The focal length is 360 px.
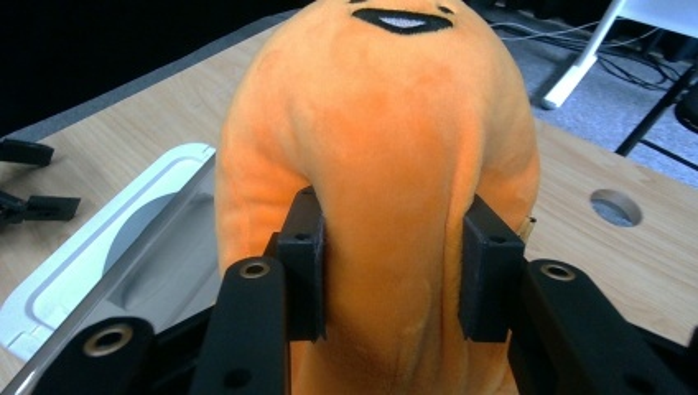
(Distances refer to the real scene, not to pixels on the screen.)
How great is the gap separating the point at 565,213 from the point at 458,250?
0.343 meters

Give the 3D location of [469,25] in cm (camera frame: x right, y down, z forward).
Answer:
(3.1, -4.4, 9.2)

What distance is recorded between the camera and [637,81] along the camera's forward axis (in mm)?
1572

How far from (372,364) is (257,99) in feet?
0.232

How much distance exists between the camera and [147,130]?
0.433 m

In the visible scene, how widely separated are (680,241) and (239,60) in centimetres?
57.6

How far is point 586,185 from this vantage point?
39.0cm

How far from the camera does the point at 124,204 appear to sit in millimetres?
352

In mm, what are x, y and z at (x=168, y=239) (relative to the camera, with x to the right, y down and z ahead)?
(-170, 40, 338)

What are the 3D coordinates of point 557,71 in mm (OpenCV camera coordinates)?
(941, -565, 1602)

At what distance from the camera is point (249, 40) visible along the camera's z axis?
1.858 ft

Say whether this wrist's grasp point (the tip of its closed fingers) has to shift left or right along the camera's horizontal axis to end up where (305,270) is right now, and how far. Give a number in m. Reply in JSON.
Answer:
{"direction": "left", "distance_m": 0.018}

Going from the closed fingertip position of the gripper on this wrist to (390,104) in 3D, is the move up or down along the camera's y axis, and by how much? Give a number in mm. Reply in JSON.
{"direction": "up", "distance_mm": 26}

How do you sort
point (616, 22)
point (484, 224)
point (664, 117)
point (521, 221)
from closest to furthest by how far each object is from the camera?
point (484, 224) → point (521, 221) → point (664, 117) → point (616, 22)

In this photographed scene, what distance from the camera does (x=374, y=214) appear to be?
0.261 feet

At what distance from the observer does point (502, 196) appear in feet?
0.352

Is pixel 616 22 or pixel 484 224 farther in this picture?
pixel 616 22

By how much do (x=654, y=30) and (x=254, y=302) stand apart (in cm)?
218.7

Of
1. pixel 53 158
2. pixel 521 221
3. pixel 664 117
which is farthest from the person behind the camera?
pixel 664 117

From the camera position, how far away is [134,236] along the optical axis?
292 millimetres

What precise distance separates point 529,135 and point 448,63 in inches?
1.43

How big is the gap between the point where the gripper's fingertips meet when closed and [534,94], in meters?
1.648

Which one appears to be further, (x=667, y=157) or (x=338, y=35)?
(x=667, y=157)

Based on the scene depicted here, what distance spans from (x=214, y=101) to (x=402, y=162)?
0.451 meters

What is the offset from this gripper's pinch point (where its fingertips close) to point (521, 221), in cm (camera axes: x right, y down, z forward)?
(4.7, 0.1, 0.3)

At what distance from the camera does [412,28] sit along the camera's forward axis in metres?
0.083

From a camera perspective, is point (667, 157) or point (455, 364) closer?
point (455, 364)
